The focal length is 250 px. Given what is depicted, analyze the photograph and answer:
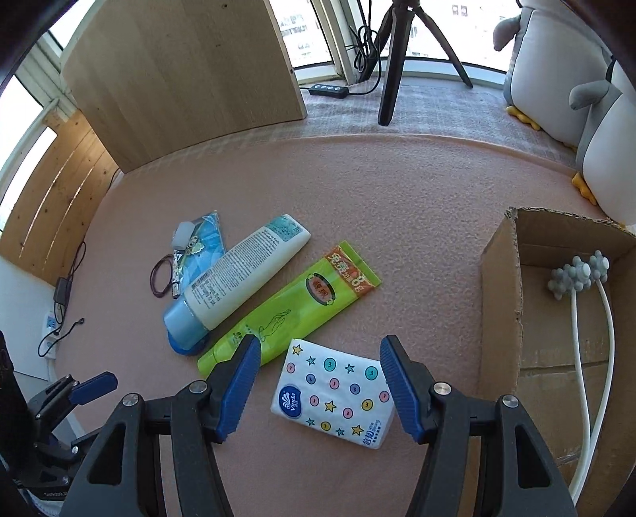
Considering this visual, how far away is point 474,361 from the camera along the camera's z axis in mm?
138

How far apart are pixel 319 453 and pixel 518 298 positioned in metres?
0.161

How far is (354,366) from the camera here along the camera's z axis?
136 mm

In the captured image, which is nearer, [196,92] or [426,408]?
[426,408]

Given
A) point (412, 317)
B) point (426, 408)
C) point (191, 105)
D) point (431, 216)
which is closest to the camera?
point (426, 408)

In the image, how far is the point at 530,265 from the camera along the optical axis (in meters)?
0.138

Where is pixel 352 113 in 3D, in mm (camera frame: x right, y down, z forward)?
(44, -211, 267)

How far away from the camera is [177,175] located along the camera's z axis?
338 millimetres

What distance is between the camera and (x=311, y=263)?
7.92 inches

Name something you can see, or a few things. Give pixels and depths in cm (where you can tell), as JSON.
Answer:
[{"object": "cardboard box", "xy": [501, 297], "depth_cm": 11.0}, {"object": "white-handled massager", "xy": [580, 273]}, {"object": "green tube", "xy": [294, 310], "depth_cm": 17.8}, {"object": "tissue pack", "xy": [338, 398], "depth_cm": 13.1}, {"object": "blue cap", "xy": [185, 325], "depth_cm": 17.0}]

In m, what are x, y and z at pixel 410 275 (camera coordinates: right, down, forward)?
(0.068, -0.001, 0.174)

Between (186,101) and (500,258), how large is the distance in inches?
17.86

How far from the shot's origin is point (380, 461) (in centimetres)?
13.0

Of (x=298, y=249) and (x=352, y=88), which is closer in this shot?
(x=298, y=249)

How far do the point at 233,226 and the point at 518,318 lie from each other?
25.3cm

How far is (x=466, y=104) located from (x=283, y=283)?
0.334 metres

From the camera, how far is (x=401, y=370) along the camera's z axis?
0.089 metres

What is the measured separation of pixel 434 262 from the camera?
0.562 ft
